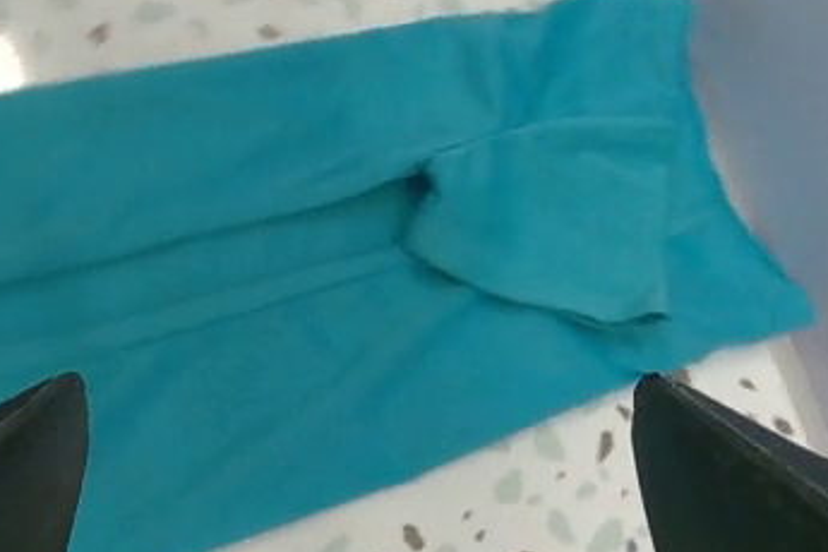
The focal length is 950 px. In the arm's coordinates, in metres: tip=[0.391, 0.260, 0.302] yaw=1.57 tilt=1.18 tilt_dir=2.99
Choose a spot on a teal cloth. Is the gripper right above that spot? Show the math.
Teal cloth: at (322, 267)
Where the gripper would land: (137, 496)
Error right in the image ≈ 0.082 m
Error up in the image ≈ 0.111 m
Image right, in the arm's axes = (cos(yaw), sin(yaw)) = (cos(1.57), sin(1.57)) = (0.001, 1.000)
Image up, in the arm's axes = (-sin(yaw), cos(yaw)) = (-1.000, 0.001)
Move = error right × image right + error up × image up = 0.082 × (0.001, 1.000) + 0.111 × (-1.000, 0.001) = (-0.111, 0.082) m
New position = tip + move = (0.391, 0.260) + (-0.111, 0.082) = (0.280, 0.342) m
Distance to move = √((-0.111)² + 0.082²) = 0.138 m
Lined up (within 0.02 m)? 0.138 ≥ 0.02, so no
